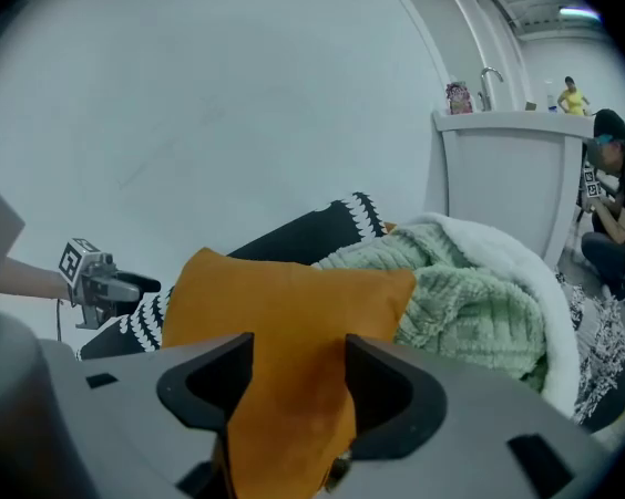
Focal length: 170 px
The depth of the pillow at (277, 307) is 16 cm.
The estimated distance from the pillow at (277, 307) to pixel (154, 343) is 46 cm.
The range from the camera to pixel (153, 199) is 28 cm.
